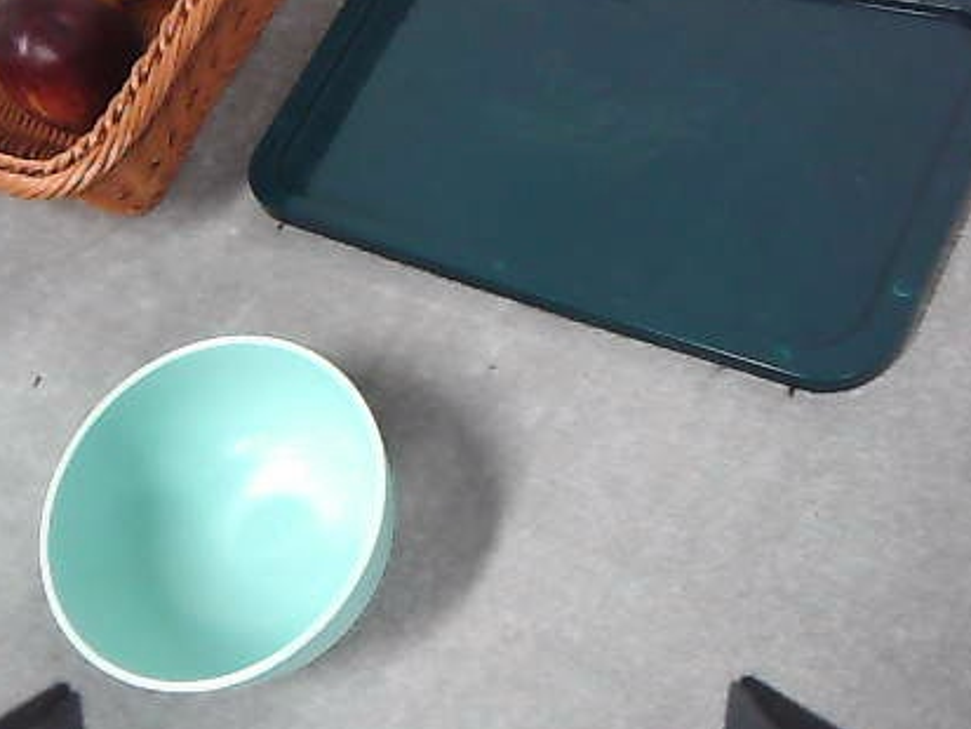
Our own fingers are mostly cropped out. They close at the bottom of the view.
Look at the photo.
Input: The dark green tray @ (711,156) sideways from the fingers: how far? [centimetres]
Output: right: 11.2 centimeters
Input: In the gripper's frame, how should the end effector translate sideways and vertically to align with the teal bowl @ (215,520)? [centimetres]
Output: left: 6.9 centimeters; down: 8.8 centimeters
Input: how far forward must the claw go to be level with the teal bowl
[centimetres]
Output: 24.8 centimeters
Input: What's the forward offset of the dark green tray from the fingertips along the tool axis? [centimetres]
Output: 29.9 centimeters
